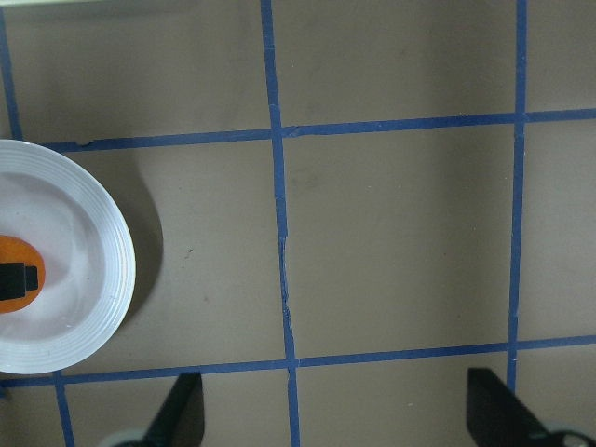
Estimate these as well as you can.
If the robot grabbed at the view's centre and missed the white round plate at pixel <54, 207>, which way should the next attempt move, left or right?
left
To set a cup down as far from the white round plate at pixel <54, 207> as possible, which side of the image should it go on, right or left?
right
